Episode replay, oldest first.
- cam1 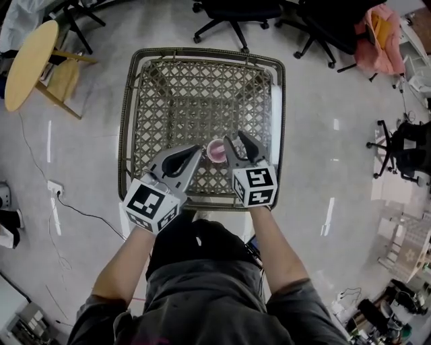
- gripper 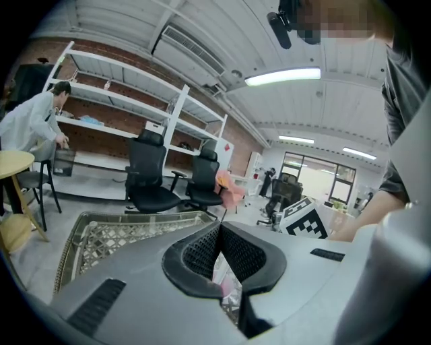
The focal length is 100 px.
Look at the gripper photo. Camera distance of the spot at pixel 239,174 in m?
3.90 metres
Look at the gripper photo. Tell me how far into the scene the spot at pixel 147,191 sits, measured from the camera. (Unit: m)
0.97 metres
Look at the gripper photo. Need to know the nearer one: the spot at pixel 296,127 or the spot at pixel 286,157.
the spot at pixel 296,127
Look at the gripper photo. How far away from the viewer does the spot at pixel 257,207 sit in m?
2.86 metres
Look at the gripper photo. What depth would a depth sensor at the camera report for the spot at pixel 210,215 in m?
1.58 metres
